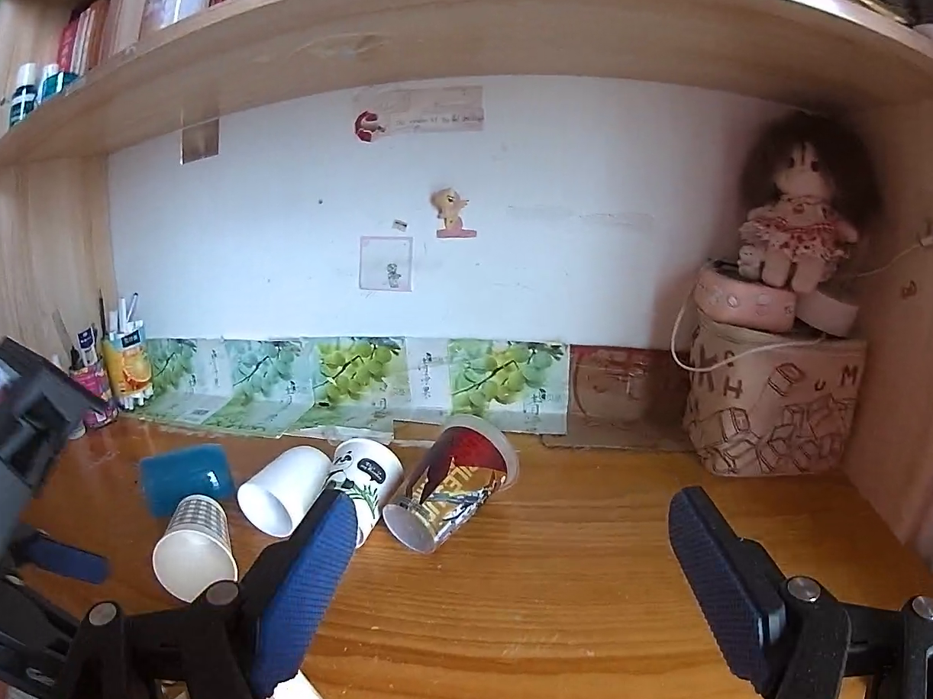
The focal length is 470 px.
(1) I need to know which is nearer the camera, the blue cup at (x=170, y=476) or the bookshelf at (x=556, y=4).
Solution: the bookshelf
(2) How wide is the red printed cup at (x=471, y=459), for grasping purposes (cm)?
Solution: roughly 6.5 centimeters
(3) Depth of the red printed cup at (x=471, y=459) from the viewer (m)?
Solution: roughly 0.409 meters
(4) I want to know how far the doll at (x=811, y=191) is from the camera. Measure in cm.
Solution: roughly 42.1 centimeters
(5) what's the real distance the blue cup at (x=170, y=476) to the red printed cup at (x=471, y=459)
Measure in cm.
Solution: roughly 31.4 centimeters
